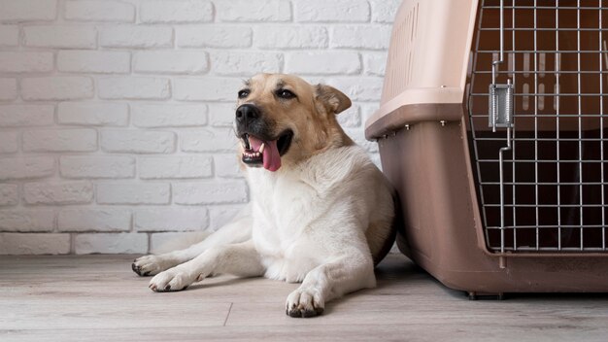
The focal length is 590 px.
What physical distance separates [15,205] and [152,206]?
57 centimetres

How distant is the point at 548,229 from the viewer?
179 cm

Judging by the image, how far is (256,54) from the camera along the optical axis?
8.22 feet

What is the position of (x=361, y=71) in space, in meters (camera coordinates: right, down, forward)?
(0.25, -0.42, 2.51)

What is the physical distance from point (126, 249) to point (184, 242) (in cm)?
41

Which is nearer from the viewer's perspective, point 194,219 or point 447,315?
point 447,315

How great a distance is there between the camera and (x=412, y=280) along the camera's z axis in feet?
6.09

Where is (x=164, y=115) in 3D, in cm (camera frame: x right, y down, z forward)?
(-59, -24, 249)

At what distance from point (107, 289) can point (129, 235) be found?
0.82 meters

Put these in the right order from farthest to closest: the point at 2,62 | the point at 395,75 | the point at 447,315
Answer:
the point at 2,62, the point at 395,75, the point at 447,315

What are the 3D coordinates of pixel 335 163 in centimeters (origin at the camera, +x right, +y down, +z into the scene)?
(10, -2, 186)

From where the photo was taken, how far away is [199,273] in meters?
1.75

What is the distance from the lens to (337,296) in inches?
61.2

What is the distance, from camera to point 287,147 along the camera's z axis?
6.09 ft

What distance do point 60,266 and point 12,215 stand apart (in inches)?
19.3

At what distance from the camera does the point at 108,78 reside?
2.49 metres

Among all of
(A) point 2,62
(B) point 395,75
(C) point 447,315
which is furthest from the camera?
(A) point 2,62

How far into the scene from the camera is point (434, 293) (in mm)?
1615

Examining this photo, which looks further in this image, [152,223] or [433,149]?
[152,223]

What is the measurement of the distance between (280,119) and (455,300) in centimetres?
75

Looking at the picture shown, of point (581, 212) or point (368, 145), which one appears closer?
point (581, 212)

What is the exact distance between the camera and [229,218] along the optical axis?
254 centimetres

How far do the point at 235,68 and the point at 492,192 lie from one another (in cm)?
126
